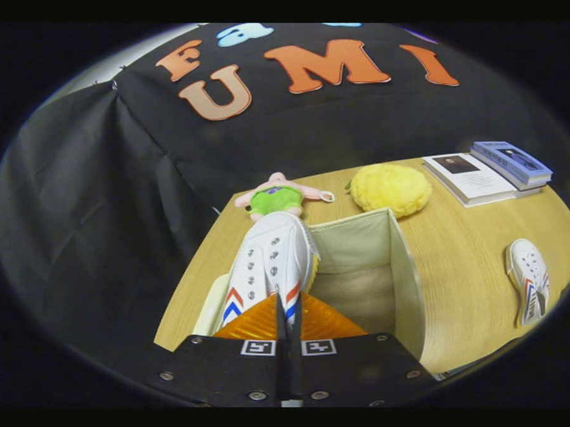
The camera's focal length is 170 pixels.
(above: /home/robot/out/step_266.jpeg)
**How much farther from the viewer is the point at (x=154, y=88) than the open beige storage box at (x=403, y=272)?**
Around 0.215 m.

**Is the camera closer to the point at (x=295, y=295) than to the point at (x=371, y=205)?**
Yep.

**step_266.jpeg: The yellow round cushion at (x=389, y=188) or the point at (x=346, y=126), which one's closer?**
The yellow round cushion at (x=389, y=188).

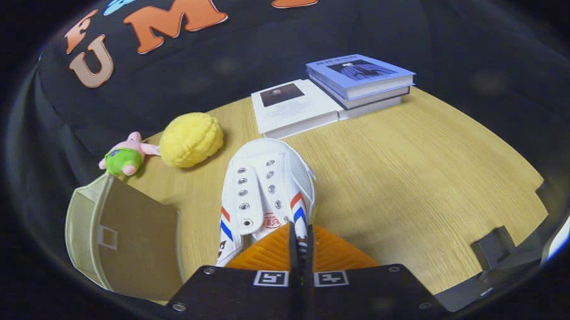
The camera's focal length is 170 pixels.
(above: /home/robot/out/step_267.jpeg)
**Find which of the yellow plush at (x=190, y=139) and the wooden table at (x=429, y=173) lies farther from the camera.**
The yellow plush.

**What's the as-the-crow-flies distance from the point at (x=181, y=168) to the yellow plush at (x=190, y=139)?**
Around 0.104 m.

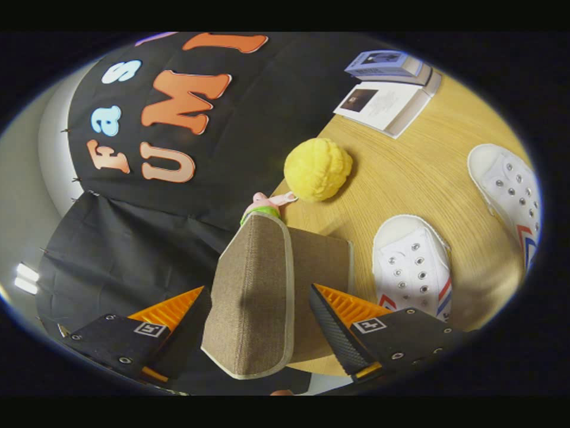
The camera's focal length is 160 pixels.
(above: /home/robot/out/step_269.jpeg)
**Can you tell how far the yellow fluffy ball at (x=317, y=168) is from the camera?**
Around 0.256 m.

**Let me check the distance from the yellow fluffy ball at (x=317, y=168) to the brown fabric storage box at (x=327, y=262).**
Around 0.147 m.

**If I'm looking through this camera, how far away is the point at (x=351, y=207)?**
Around 0.250 m.

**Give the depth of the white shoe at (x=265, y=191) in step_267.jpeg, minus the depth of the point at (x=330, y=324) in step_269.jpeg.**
0.046 m.

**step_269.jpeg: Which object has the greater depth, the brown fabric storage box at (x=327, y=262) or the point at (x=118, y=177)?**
The point at (x=118, y=177).

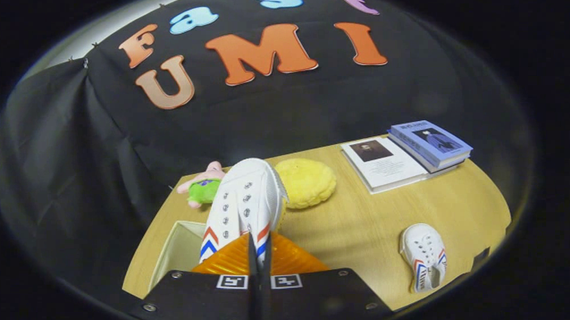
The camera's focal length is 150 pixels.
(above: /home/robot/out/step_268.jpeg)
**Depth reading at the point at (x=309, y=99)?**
Around 0.510 m.

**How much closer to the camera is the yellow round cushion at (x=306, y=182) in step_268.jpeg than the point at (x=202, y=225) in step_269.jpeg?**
0.450 m.

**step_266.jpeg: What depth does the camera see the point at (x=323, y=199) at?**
Around 0.397 m.

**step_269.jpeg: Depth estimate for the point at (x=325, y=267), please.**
Around 0.181 m.

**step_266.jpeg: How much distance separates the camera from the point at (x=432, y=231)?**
Around 0.232 m.

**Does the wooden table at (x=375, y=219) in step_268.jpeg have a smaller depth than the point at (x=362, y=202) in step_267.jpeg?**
Nope.

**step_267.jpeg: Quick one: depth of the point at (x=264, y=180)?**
Around 0.139 m.

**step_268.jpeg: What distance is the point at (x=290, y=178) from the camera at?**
Around 0.328 m.

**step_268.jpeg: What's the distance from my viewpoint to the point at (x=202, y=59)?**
Around 0.387 m.

